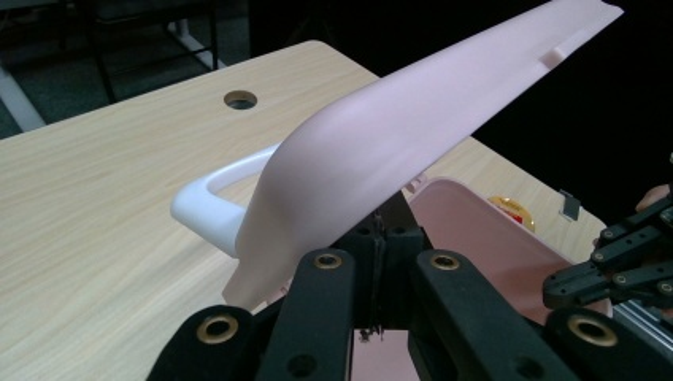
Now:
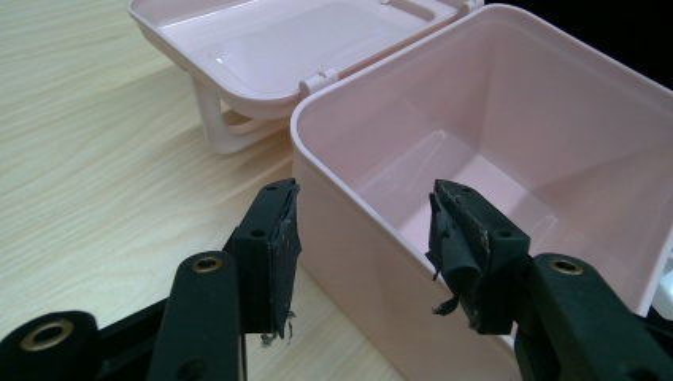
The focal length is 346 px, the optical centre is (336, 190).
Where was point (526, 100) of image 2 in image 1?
[468, 246]
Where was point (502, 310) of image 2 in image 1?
on the gripper
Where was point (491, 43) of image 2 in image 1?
[435, 201]
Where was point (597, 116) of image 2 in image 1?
[524, 270]
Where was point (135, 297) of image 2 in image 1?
out of view
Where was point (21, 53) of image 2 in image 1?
[17, 197]
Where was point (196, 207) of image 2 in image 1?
hidden
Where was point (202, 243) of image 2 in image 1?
out of view
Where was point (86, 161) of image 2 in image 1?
[73, 312]
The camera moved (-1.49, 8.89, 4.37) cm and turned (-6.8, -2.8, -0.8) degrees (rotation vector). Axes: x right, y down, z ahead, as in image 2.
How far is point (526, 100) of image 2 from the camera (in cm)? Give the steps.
Same point in image 1: (468, 246)
Lens distortion: small
Corrected for the turn = (468, 246) rotated by (6.8, 2.8, 0.8) degrees = (485, 207)
Parallax in y = 207 - 100 = 107 px
Pixels from centre = 207 - 190 = 17 px
Depth = (focal length × move down - pixels from centre × move ahead) / parallax = (346 × 8.89 - 17 × 4.37) / 107 = (3075.94 - 74.29) / 107 = 3001.65 / 107 = 28.1 cm
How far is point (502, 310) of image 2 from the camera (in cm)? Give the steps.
Same point in image 1: it moves with the camera, so can't triangulate
Depth ≈ 7.9 cm
